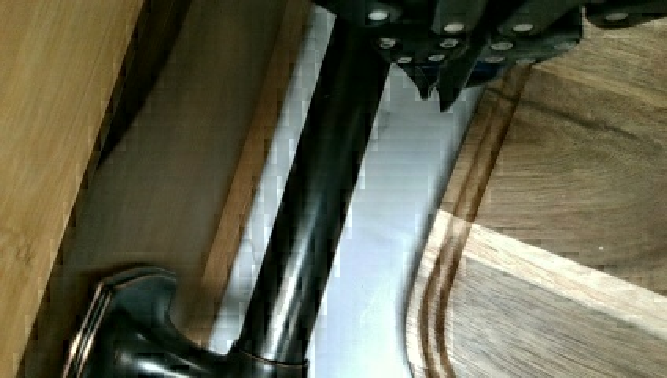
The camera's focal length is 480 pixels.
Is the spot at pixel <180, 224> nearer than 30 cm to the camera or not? yes
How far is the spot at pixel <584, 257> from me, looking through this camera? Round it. 20 cm
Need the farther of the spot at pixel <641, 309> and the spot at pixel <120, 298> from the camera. the spot at pixel <641, 309>
